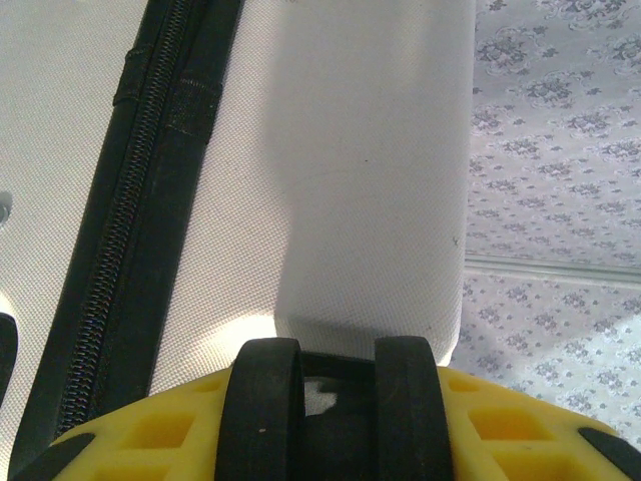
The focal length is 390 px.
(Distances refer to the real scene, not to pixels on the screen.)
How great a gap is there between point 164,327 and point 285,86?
9.2cm

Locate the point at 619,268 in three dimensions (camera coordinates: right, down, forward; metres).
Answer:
(0.704, 0.064, 0.930)

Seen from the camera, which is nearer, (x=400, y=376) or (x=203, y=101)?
(x=400, y=376)

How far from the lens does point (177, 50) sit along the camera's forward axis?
13.7 cm

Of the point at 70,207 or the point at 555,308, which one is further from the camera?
the point at 555,308

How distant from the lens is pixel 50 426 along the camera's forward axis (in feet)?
0.35

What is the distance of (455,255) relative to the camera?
0.12 metres

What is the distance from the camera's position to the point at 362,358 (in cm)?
11.3

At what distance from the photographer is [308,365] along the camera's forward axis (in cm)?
10.5

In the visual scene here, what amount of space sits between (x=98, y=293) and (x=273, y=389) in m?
0.07

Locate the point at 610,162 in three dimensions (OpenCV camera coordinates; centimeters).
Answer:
(41.7, -11.5, 56.8)

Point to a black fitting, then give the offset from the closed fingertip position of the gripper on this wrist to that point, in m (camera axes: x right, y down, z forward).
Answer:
(331, 366), offset (0.000, -0.002, 0.012)

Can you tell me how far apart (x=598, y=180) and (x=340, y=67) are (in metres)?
0.64

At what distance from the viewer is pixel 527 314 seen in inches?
37.31

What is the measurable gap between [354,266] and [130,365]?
0.07 m

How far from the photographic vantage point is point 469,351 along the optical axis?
3.097ft

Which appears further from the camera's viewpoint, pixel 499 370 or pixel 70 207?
pixel 499 370

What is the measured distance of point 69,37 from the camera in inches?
6.34
